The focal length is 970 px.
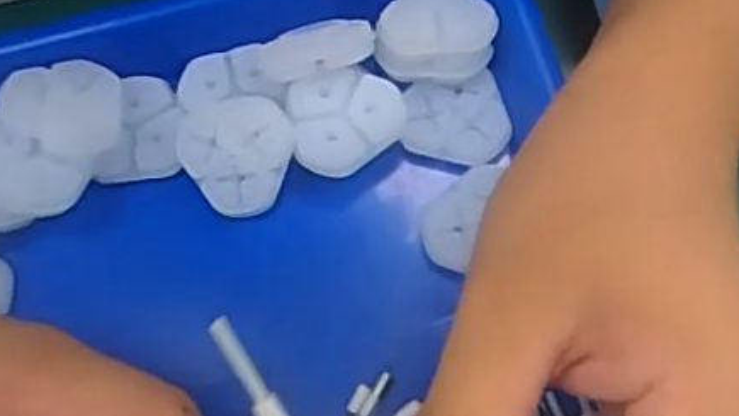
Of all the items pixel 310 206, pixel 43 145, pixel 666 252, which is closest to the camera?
pixel 666 252

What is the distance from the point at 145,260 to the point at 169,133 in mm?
43

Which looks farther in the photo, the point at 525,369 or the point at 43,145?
the point at 43,145

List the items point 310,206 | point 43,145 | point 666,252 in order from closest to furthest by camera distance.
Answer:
point 666,252
point 43,145
point 310,206

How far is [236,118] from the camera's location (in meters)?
0.305

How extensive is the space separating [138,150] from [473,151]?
0.353 feet

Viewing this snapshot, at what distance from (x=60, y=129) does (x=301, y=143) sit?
73mm

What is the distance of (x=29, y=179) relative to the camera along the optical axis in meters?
0.296

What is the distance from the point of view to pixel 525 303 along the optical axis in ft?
0.665

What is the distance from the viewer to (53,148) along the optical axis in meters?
0.299

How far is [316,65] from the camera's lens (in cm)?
30.5

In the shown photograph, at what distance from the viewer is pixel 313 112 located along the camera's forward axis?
30.7 centimetres

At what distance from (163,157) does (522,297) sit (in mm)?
154

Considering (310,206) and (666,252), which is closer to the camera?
(666,252)

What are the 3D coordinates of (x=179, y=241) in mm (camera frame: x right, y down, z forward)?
(-63, 11, 331)

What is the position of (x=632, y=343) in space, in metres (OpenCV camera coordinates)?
(0.052, 0.026, 0.191)

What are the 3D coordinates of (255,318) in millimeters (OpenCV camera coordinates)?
(-38, 36, 332)

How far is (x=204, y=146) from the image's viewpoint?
1.014ft

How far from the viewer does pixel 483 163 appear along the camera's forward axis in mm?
310

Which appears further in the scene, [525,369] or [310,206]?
[310,206]

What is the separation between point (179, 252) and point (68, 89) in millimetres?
64

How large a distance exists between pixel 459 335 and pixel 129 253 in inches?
6.03

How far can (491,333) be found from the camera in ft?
0.671
